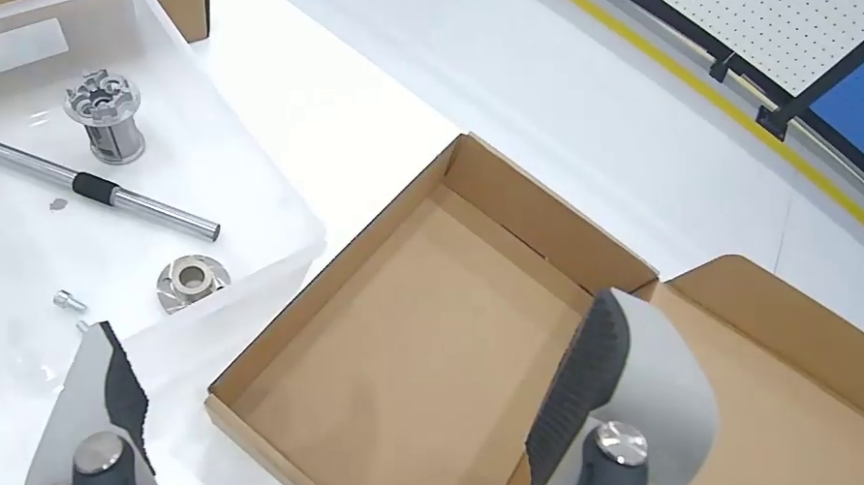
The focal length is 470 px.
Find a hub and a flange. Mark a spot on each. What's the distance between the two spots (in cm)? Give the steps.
Hub: at (108, 119), depth ≈ 35.9 cm
Flange: at (190, 278), depth ≈ 35.0 cm
Offset across the image ≈ 14.2 cm
Depth offset = 35.9 - 35.0 = 0.9 cm
Straight-line distance = √(offset across the image² + depth offset²) = √(14.2² + 0.9²) = 14.2 cm
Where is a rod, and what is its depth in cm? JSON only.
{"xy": [87, 186], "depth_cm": 36.5}
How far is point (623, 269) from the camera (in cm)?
40.0
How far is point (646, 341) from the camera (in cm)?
8.4
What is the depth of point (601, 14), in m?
1.466
